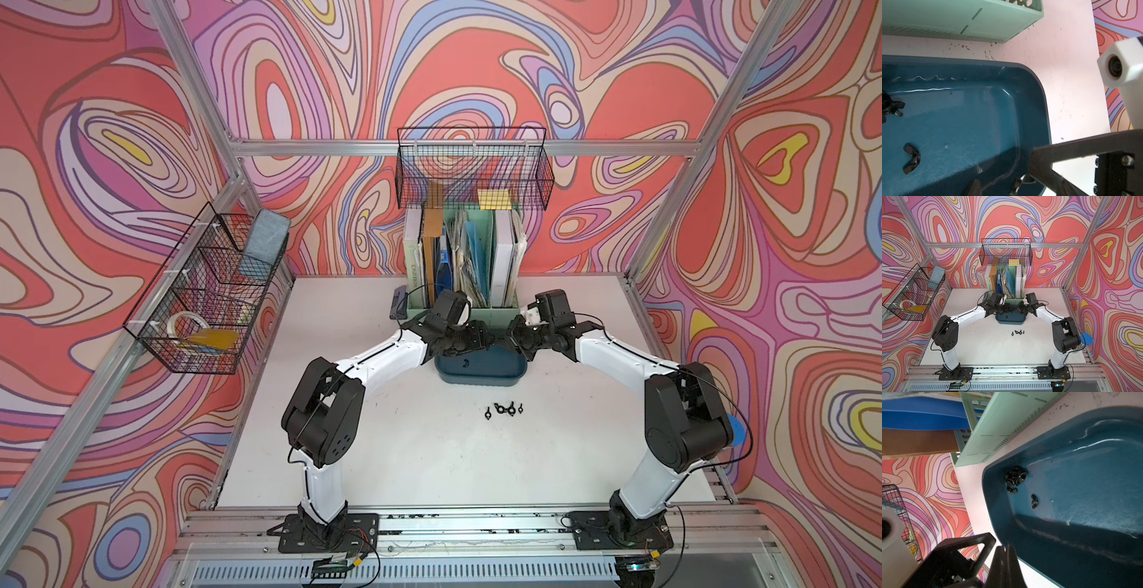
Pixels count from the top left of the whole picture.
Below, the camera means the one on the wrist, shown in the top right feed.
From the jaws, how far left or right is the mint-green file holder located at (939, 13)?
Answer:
left 7.3 centimetres
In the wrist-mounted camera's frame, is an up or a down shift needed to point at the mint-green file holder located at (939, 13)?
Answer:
up
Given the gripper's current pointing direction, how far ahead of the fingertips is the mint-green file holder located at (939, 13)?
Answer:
around 10.1 centimetres
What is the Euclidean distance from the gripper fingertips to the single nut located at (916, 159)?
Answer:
around 13.0 centimetres
